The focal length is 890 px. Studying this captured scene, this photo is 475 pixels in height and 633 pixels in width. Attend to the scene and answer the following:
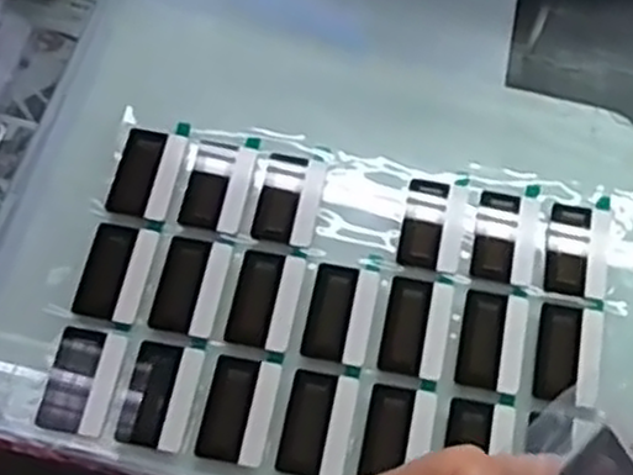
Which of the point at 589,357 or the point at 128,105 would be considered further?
the point at 128,105

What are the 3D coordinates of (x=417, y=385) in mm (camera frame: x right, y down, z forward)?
(52, 77, 459)

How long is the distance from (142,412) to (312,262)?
4.68 inches

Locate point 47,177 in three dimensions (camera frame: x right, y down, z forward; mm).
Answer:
(-152, -34, 521)

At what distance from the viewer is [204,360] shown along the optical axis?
0.466 m

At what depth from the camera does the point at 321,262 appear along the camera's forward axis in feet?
1.602

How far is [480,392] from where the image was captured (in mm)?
456

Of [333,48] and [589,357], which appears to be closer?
[589,357]

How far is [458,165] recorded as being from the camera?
52.2cm

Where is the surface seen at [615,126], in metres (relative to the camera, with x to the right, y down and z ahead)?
(0.177, -0.066, 0.524)

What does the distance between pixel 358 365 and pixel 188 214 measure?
0.419 ft

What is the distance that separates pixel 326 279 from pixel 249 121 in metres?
0.120

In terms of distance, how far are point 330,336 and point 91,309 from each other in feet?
0.416

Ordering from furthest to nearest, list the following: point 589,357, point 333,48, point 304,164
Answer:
point 333,48 > point 304,164 > point 589,357

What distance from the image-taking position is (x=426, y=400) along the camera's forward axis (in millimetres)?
454

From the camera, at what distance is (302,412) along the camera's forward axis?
45.7cm

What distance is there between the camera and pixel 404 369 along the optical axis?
0.462 meters

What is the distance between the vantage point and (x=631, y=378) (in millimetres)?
460

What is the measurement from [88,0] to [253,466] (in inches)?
12.15

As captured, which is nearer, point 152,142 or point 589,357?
point 589,357

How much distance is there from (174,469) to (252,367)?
0.064m

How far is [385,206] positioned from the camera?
0.503 metres

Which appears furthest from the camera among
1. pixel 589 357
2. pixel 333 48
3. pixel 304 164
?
pixel 333 48
